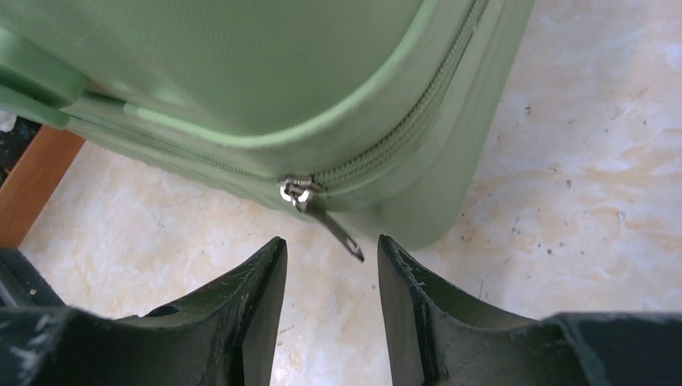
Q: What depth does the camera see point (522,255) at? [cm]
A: 19.8 centimetres
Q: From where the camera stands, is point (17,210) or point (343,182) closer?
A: point (343,182)
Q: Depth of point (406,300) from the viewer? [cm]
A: 8.8 centimetres
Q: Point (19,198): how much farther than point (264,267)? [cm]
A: 33.0 centimetres
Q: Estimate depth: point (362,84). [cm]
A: 8.3 centimetres
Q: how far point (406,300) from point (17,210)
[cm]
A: 55.3 centimetres
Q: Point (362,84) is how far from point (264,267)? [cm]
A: 6.0 centimetres
